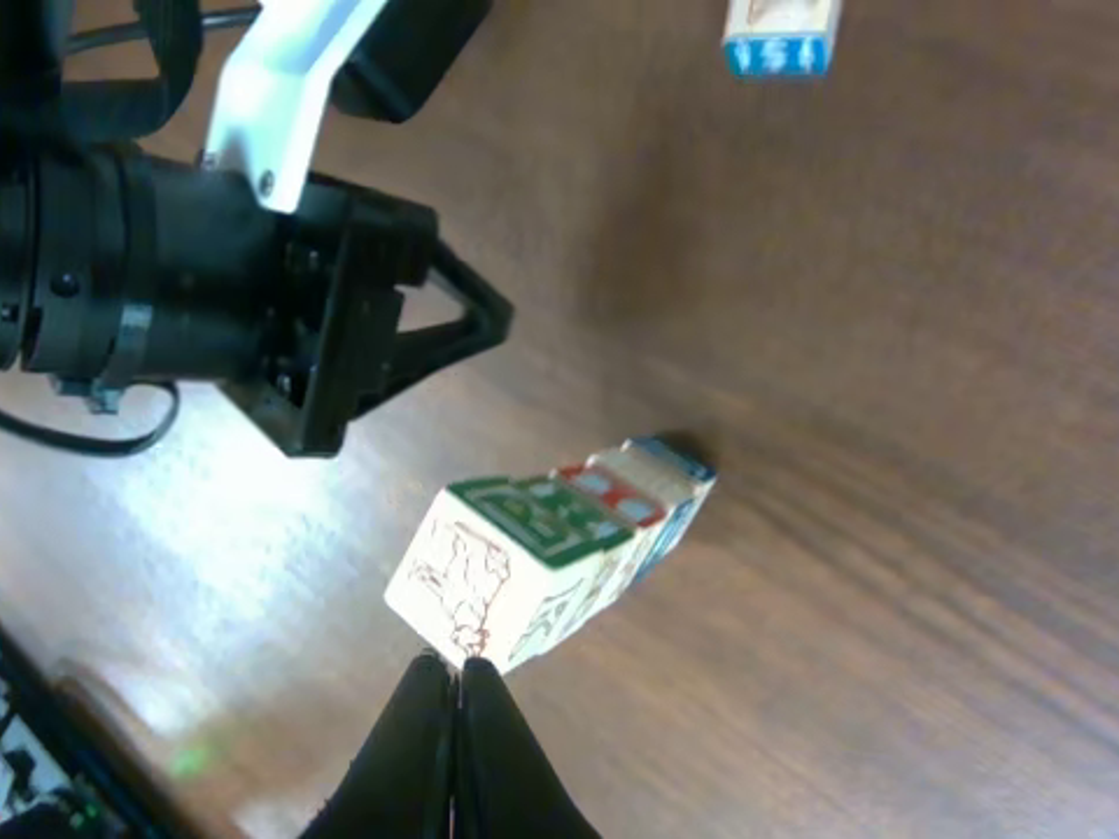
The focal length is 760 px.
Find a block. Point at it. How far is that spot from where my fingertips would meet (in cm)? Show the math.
Where the fingertips would meet: at (446, 695), depth ~ 9.5 cm
Block: at (768, 33), depth ~ 23.5 cm
Forward = object depth - fingertip depth = 23.5 - 9.5 = 14.0 cm
Right of the fingertips ~ 10.1 cm
Down from the fingertips ~ -15.5 cm
Distance = sqrt(forward**2 + right**2 + down**2) = sqrt(14.0**2 + 10.1**2 + (-15.5)**2) = 23.2 cm
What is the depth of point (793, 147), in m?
0.260
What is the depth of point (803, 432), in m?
0.261
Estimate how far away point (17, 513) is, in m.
0.484
